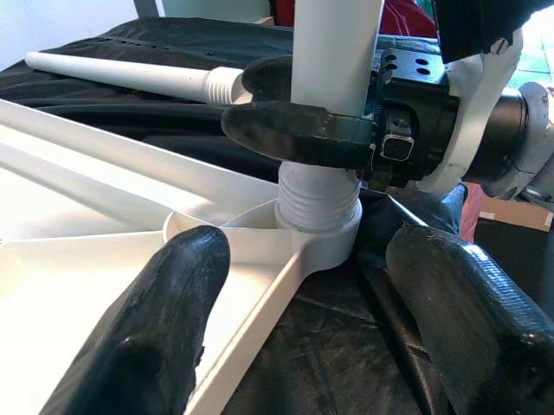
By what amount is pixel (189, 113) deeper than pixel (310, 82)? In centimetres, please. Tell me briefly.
by 23.8cm
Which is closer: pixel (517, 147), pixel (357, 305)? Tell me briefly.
It looks like pixel (517, 147) is nearer.
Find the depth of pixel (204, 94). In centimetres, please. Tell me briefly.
Roughly 40.6cm.
